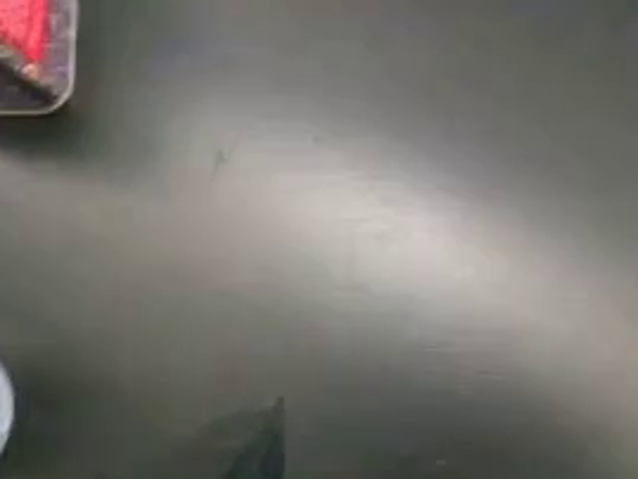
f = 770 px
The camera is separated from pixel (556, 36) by 26 cm.
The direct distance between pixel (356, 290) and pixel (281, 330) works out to 3 cm.
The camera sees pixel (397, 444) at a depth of 24 cm.
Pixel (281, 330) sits 26 cm from the camera.
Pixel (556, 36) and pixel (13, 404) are 22 cm apart.
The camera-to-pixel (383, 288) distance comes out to 25 cm.
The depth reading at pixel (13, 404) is 27 cm.
